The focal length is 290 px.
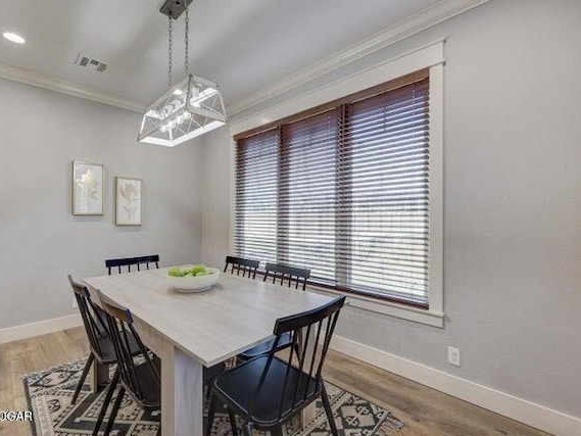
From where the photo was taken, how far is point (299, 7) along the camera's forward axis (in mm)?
2054

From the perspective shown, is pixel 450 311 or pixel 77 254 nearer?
pixel 450 311

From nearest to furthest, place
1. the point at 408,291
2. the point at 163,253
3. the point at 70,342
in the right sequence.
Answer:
the point at 408,291 → the point at 70,342 → the point at 163,253

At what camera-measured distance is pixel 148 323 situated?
1344 millimetres

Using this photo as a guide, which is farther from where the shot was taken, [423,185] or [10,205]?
[10,205]

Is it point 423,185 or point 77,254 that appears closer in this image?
point 423,185

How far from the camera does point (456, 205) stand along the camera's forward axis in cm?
203

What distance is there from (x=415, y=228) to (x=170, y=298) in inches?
70.8

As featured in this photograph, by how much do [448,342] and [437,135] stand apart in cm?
145

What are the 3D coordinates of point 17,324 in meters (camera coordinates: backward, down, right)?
(-2.83, 1.07, -2.74)

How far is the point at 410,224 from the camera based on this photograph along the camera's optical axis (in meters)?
2.26

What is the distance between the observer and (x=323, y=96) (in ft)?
9.17

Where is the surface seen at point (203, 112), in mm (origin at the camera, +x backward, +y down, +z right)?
(-1827, -667, -553)

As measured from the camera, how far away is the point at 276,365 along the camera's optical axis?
1604 millimetres

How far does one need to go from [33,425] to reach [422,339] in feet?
8.38

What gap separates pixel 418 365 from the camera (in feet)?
7.21

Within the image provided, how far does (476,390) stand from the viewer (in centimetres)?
194

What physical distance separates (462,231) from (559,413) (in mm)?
1105

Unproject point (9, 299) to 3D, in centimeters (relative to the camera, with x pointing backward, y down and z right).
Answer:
(-279, 81, -278)

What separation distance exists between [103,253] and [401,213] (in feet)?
10.9

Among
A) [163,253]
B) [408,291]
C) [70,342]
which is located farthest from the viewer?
[163,253]

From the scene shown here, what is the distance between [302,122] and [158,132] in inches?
58.2

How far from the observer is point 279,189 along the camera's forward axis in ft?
10.8
